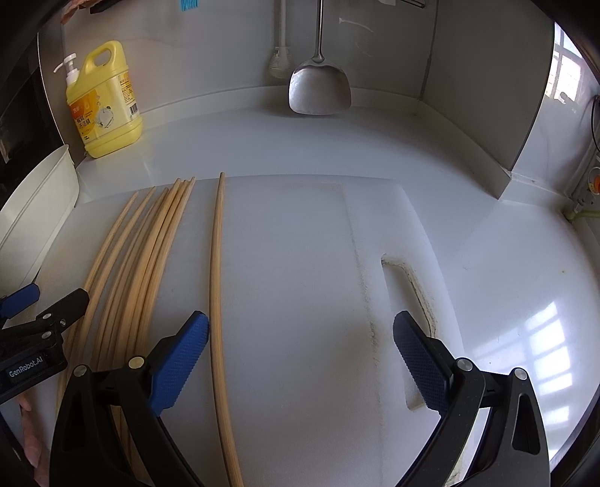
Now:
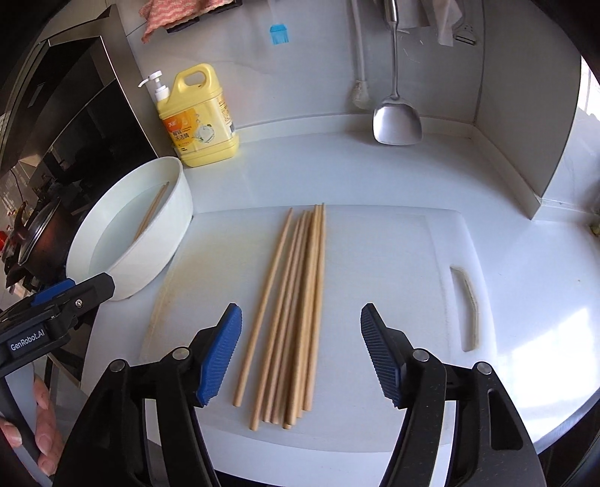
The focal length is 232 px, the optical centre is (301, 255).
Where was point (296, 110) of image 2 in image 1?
[206, 86]
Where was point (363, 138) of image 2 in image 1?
[282, 111]
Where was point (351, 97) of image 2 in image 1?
[268, 66]
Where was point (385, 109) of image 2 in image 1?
[304, 73]
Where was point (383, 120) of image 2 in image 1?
[301, 85]
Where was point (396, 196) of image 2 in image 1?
[303, 165]
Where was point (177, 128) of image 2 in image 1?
[81, 114]
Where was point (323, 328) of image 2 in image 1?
hidden
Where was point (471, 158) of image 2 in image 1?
[417, 130]
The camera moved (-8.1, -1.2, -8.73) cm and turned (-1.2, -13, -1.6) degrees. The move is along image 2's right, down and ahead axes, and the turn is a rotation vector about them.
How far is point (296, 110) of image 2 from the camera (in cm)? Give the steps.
Match in image 1: (206, 86)
Lens distortion: too large to triangulate
Depth ≈ 42.4 cm
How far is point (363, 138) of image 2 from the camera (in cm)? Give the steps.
Match in image 1: (282, 111)
Lens distortion: too large to triangulate
Depth ≈ 41.1 cm
